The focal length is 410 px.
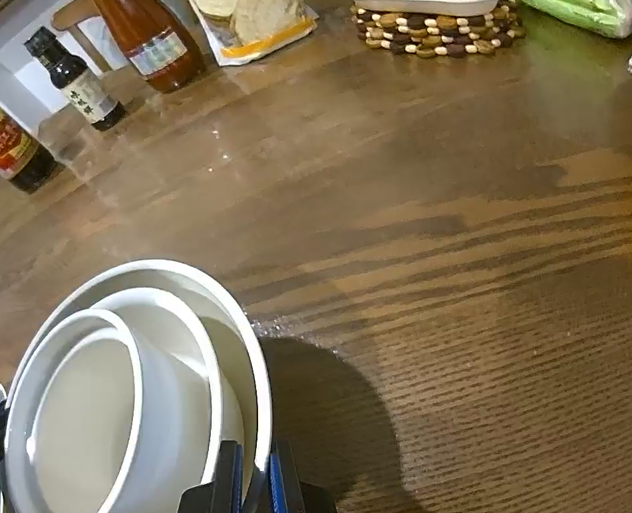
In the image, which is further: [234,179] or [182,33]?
[182,33]

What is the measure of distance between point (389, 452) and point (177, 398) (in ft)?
0.297

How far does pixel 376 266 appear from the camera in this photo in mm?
206

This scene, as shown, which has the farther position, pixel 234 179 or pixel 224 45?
pixel 224 45

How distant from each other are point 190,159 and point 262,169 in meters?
0.078

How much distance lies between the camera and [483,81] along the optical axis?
27.3cm

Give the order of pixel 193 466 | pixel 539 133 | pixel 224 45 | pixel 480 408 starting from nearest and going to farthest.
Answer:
pixel 193 466, pixel 480 408, pixel 539 133, pixel 224 45

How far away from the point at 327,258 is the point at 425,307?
59mm

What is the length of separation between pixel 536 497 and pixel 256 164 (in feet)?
0.848

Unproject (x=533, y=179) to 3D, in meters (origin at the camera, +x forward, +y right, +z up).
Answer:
(0.210, 0.125, 0.050)

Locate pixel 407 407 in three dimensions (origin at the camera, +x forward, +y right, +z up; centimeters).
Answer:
(16.1, 4.0, -6.1)

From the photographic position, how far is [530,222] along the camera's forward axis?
0.642 feet

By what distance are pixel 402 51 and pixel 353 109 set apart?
0.091 meters

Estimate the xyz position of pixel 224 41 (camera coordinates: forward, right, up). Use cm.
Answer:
(37.2, -8.1, 22.4)

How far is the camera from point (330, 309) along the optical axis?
0.655 ft

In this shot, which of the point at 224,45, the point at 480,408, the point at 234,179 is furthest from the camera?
the point at 224,45

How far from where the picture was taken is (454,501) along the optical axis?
0.133 meters

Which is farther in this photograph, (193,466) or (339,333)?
(339,333)

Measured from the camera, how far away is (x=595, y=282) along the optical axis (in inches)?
6.56

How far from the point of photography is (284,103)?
0.324 meters

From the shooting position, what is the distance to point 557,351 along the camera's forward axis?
0.155 m

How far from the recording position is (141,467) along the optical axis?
94mm

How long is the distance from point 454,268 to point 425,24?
230 millimetres
